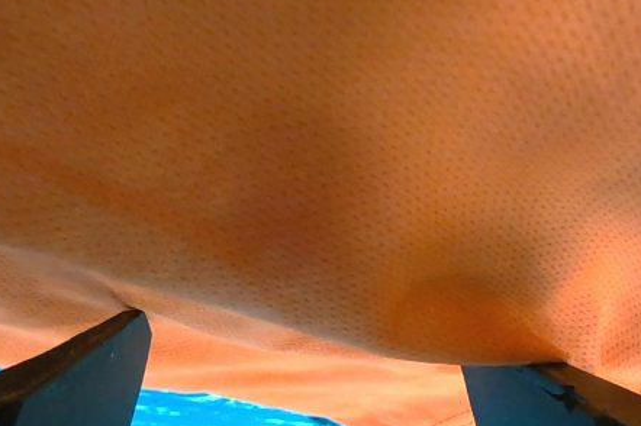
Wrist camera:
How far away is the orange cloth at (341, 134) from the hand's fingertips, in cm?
7.0 cm
